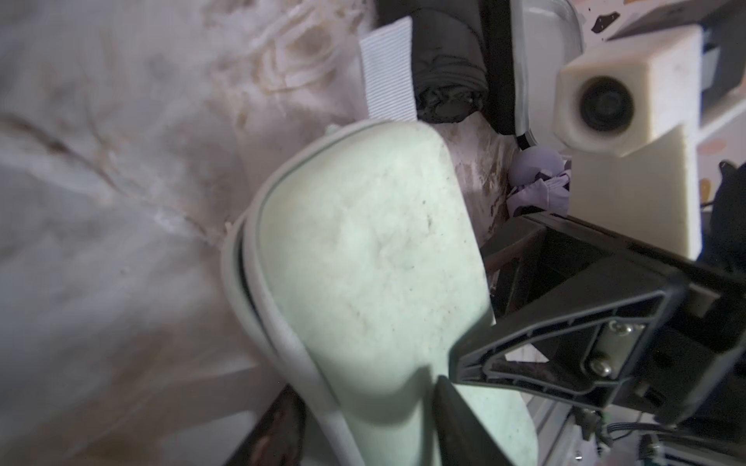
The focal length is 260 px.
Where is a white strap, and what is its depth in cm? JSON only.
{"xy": [387, 73], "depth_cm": 12.1}
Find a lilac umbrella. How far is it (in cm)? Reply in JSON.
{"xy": [536, 181], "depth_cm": 19.9}
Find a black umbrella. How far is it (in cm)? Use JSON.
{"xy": [448, 60], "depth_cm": 12.6}
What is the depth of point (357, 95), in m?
0.13
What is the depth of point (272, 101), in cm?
10.0
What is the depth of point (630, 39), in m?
0.09
